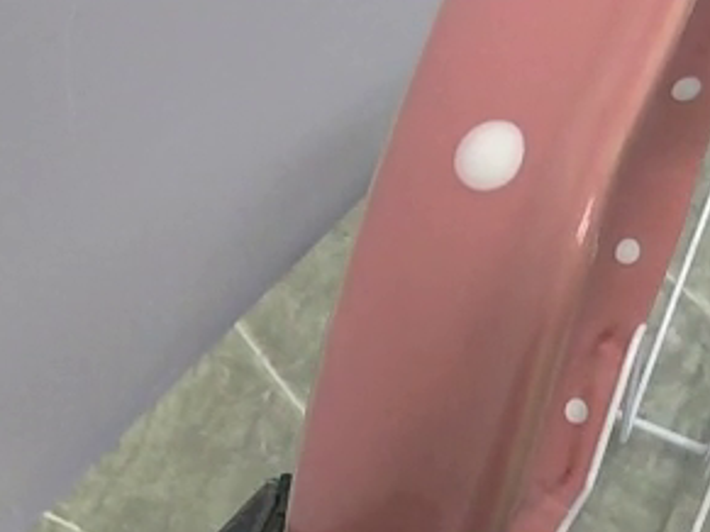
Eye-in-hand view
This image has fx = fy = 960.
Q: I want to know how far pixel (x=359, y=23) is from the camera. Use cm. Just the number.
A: 33
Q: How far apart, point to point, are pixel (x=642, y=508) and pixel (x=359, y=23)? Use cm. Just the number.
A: 19
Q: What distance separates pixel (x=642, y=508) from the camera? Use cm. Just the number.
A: 30
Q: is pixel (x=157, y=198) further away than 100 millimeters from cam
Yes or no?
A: yes
